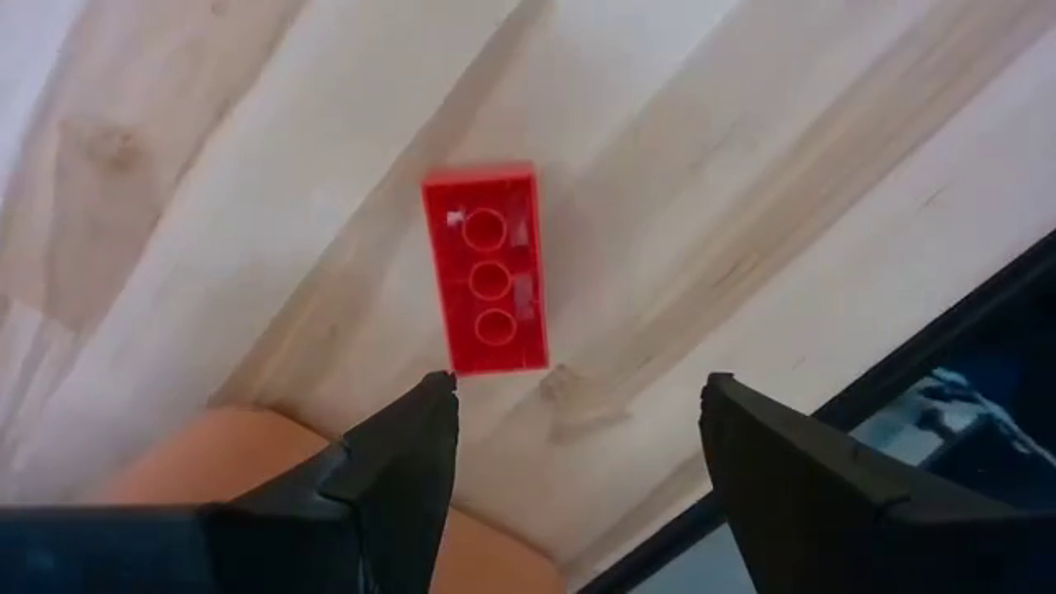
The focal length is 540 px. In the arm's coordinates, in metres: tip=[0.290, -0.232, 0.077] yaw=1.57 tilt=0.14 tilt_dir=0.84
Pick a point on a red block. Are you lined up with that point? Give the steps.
Red block: pixel (487, 271)
Where the gripper would land: (547, 284)
Gap right in the image ≈ -0.017 m
Gap up in the image ≈ 0.005 m
Image right, in the arm's axes = (cos(yaw), sin(yaw)) = (cos(1.57), sin(1.57)) = (0.001, 1.000)
Image up, in the arm's axes = (-sin(yaw), cos(yaw)) = (-1.000, 0.001)
Move = gap right × image right + gap up × image up = -0.017 × (0.001, 1.000) + 0.005 × (-1.000, 0.001) = (-0.005, -0.017) m
Target = tip + move = (0.290, -0.232) + (-0.005, -0.017) = (0.285, -0.249) m
Distance to move = √((-0.005)² + (-0.017)²) = 0.018 m
Lined up (within 0.02 m)? 0.018 < 0.02, so yes
